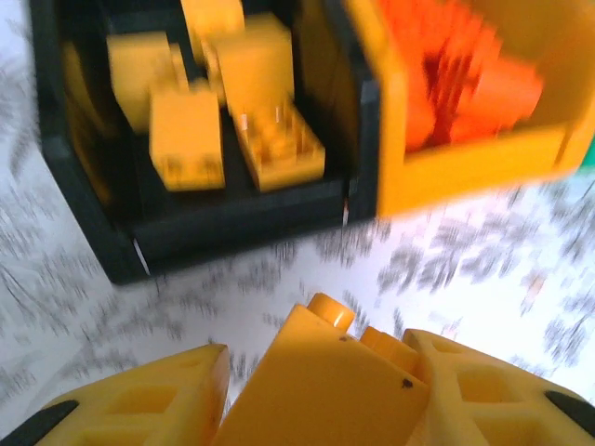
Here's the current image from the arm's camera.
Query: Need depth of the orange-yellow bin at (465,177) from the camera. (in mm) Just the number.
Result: 177
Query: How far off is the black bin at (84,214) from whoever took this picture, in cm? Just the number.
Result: 12.9
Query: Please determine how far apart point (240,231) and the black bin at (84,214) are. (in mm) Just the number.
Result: 59
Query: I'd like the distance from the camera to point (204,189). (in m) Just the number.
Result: 0.195
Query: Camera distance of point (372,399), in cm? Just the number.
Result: 6.4
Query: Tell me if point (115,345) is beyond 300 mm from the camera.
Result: No
